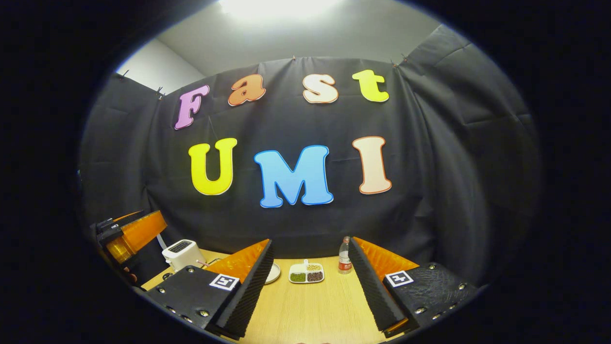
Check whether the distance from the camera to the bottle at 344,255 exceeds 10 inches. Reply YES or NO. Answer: YES
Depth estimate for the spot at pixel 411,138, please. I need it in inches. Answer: 27.4
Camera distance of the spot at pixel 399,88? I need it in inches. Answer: 28.1
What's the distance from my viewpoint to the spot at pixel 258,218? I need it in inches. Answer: 28.2
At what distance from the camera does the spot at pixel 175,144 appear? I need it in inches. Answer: 27.5
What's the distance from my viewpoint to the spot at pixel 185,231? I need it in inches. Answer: 26.7
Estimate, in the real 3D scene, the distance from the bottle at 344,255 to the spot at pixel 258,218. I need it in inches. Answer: 17.6
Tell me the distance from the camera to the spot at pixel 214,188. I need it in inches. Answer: 27.7
